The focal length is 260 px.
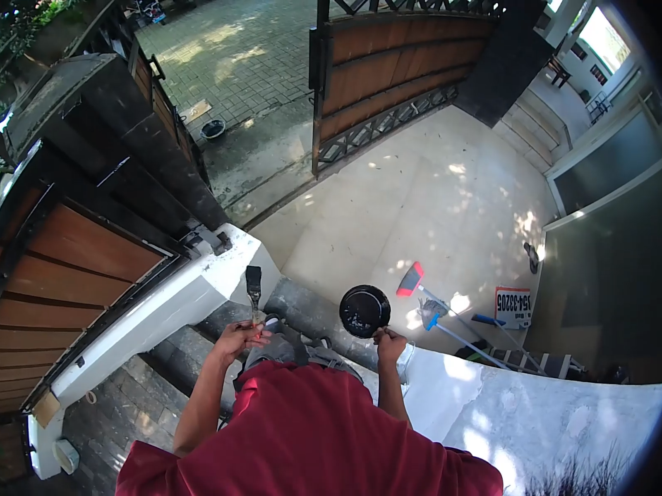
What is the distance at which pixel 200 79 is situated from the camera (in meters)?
2.582

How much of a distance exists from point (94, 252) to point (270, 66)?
3426mm

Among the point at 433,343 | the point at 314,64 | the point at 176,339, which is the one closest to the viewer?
the point at 314,64

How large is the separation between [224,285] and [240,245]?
0.528ft

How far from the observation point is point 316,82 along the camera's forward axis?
1.103 m

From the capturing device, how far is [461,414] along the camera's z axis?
821 millimetres

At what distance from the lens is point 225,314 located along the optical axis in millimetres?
1369

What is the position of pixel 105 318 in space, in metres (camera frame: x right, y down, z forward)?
(-0.794, 0.251, 0.615)

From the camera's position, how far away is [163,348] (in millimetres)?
1131

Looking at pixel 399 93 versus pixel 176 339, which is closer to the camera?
pixel 176 339

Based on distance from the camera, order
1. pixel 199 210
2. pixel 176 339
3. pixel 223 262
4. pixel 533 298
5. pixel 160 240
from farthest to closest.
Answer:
pixel 533 298
pixel 176 339
pixel 223 262
pixel 199 210
pixel 160 240

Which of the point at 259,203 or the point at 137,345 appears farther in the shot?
the point at 259,203

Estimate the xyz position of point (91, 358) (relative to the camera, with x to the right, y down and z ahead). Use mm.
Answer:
(-1068, 504, 679)

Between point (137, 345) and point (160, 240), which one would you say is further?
point (137, 345)

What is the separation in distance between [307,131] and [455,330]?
2209 mm

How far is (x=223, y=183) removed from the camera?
2071mm

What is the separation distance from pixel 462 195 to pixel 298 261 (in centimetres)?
162.7

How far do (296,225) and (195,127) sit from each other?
175.0 centimetres

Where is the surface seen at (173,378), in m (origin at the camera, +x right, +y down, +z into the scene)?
(-0.808, 0.688, 1.017)

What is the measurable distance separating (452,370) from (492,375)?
11.32 inches

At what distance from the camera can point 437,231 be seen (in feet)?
6.614

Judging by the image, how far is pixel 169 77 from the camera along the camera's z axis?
2611mm

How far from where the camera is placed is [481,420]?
0.700m
